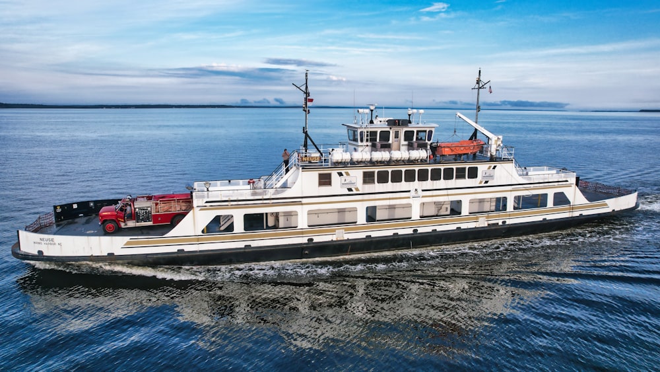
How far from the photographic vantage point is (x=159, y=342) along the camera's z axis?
1448 centimetres

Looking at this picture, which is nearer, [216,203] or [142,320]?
[142,320]

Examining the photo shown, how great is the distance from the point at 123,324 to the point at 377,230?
12528 mm

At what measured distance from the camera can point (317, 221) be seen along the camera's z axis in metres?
21.1

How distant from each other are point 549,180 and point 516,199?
2245 mm

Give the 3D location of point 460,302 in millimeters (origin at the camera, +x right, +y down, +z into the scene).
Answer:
(5572, 4994, 17172)

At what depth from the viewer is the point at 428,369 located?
1313 centimetres

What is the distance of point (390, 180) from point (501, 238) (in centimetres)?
813

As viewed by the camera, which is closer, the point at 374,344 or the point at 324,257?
the point at 374,344

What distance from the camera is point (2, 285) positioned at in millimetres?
18594

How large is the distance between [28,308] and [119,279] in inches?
137

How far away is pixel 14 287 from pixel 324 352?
49.4 feet

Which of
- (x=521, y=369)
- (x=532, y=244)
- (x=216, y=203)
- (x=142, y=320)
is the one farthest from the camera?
(x=532, y=244)

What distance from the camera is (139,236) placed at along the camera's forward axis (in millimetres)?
19141

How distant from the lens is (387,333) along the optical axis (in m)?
15.1

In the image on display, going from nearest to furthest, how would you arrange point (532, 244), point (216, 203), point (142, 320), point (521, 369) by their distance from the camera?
point (521, 369), point (142, 320), point (216, 203), point (532, 244)

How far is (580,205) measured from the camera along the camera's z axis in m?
25.3

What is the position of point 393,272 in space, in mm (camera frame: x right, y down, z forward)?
(3141, 4308, 20016)

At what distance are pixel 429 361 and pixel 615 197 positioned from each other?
68.6ft

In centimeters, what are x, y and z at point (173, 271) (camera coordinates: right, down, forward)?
(-759, 417, 1953)

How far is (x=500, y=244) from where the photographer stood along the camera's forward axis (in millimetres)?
23344

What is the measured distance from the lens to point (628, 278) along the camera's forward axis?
61.7ft
